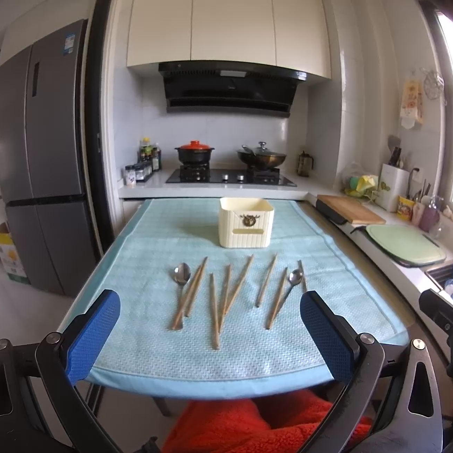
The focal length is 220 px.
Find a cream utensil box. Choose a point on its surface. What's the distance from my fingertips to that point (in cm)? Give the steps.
Where the fingertips would meet: at (208, 286), depth ≈ 13.1 cm
Cream utensil box: at (244, 219), depth ≈ 62.8 cm
Forward = object depth − fingertip depth = 62.8 − 13.1 = 49.7 cm
Right of the fingertips ≈ 10.5 cm
Down from the fingertips ≈ -6.8 cm
Distance = √(forward² + right² + down²) = √(49.7² + 10.5² + (-6.8)²) = 51.3 cm
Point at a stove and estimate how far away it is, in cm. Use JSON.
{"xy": [188, 173], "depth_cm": 127.7}
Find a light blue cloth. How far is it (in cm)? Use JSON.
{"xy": [147, 357], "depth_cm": 32.3}
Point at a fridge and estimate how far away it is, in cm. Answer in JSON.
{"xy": [37, 128], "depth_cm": 83.4}
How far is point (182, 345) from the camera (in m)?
0.354
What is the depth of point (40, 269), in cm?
126.2
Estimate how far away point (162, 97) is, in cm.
135.1
